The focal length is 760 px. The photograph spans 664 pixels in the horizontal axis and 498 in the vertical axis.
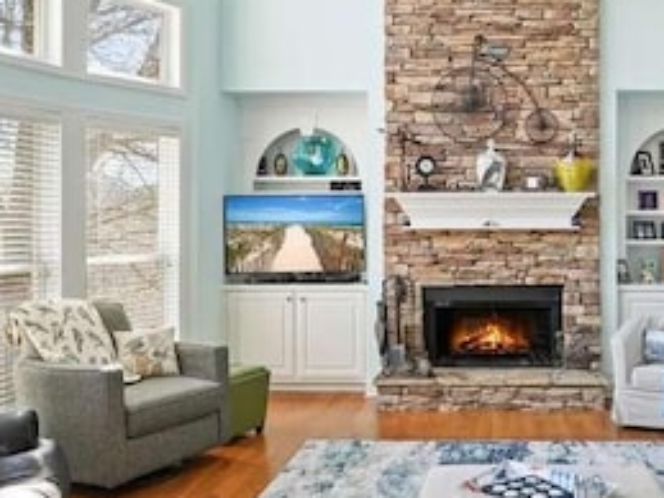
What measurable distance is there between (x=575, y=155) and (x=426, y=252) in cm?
145

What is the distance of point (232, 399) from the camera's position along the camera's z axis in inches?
192

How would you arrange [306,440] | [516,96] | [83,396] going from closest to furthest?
[83,396], [306,440], [516,96]

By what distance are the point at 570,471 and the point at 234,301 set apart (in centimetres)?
437

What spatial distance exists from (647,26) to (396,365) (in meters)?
3.40

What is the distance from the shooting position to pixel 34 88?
16.8 feet

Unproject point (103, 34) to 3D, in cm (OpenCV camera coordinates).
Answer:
(-154, -151, 581)

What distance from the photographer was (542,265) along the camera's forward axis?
5.99 meters

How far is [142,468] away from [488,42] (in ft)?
13.2

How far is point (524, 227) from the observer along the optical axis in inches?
234

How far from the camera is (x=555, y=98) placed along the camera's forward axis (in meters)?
5.93

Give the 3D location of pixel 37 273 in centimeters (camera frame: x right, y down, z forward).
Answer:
(-177, 15, 522)

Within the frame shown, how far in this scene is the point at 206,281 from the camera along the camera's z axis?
6.47 meters

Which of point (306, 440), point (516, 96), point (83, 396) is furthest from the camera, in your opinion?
point (516, 96)

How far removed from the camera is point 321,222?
6563 mm

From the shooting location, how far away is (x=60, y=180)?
17.4 ft

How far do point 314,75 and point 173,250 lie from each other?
5.88ft

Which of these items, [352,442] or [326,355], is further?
[326,355]

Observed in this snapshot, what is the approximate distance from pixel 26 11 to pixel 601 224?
428 centimetres

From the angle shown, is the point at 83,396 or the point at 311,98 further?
the point at 311,98

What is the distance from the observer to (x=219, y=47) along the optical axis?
6.57m

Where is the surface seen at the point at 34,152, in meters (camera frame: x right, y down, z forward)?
(-1.77, -0.60, 5.18)
